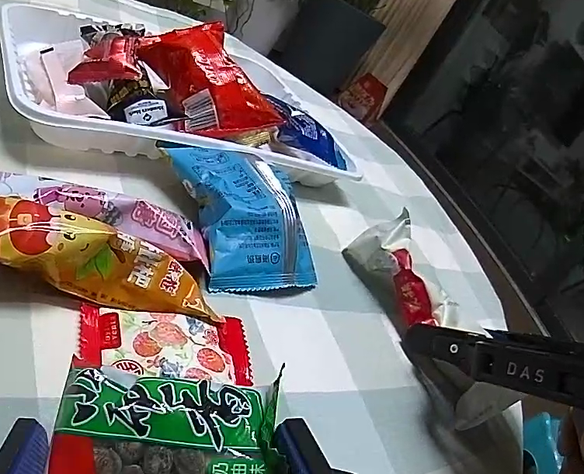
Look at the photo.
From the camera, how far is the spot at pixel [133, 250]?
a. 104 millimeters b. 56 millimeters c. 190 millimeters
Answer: c.
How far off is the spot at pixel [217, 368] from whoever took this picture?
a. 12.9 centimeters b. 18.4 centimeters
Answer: b.
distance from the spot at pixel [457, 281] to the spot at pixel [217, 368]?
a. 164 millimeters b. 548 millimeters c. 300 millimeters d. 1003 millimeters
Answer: c.
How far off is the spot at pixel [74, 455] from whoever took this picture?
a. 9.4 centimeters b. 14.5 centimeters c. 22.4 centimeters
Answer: a.
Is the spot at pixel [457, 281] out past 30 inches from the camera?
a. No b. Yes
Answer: a.
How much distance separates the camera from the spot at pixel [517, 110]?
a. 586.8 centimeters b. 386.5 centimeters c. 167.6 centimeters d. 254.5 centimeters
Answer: d.
